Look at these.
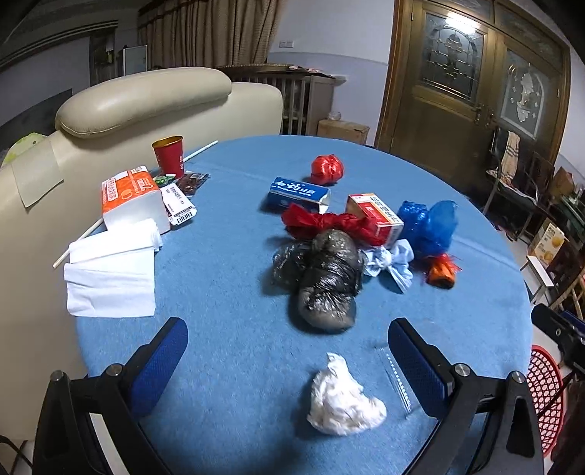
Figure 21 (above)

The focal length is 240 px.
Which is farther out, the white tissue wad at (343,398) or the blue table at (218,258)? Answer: The blue table
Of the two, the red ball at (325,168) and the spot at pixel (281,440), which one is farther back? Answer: The red ball at (325,168)
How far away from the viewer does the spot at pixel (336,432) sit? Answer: ~4.6 inches
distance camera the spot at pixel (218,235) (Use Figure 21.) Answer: ~12.3 inches
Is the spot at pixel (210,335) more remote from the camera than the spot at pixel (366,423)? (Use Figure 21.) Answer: Yes
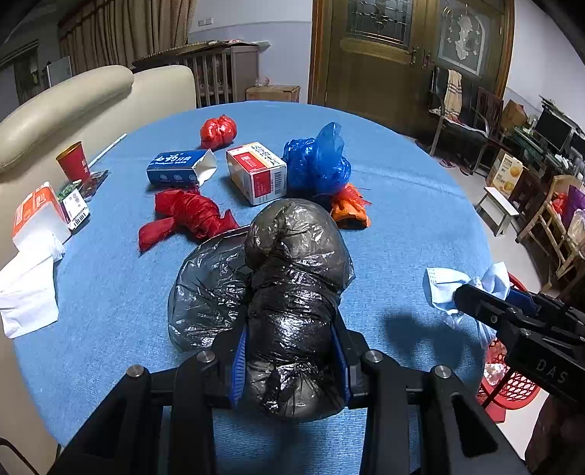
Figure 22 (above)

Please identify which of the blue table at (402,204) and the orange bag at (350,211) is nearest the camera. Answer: The orange bag
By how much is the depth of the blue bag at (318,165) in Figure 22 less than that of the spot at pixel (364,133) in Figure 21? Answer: 73.4 inches
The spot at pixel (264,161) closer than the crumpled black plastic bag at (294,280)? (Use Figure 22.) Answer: No
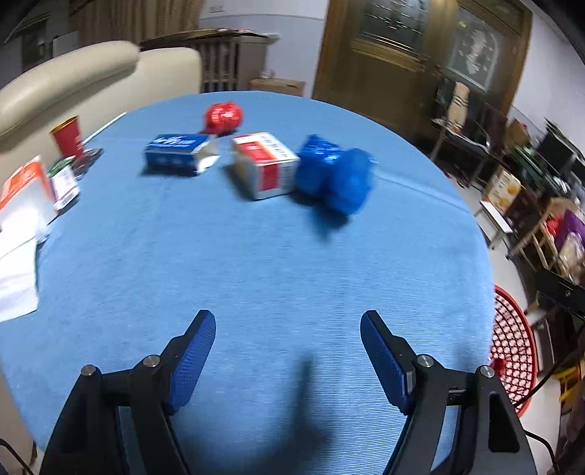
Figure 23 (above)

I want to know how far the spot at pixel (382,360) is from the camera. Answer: ~3.3 inches
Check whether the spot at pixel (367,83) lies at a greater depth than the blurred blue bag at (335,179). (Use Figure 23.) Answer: Yes
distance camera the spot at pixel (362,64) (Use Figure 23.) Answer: ~73.6 inches
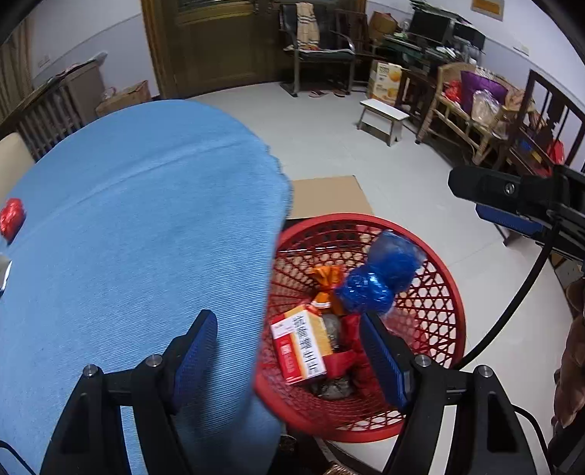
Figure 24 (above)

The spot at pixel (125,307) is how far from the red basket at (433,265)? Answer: ~12.3 inches
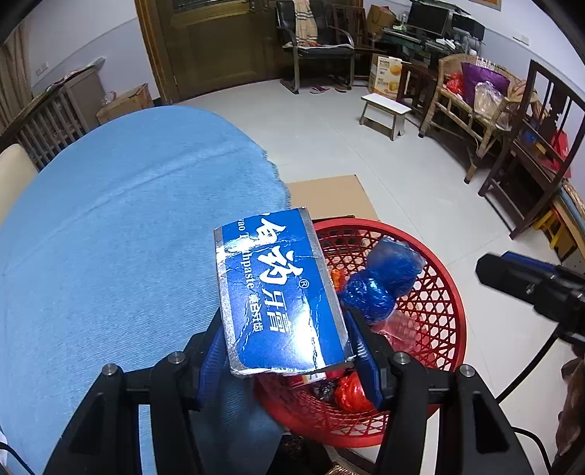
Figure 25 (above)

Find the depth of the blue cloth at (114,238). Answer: ~8.1 inches
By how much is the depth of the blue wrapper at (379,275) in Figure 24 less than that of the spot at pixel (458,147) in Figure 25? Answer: 44.5 inches
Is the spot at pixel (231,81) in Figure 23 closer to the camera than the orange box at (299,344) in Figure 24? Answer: No
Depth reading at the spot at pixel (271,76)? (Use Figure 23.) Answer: ~79.9 inches
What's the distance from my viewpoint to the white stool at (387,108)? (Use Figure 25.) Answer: ~48.8 inches
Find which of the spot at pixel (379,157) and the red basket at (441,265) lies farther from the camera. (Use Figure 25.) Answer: The spot at pixel (379,157)
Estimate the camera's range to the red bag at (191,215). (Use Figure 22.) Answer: ~8.6 inches
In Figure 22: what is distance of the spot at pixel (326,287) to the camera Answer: ~4.2 inches
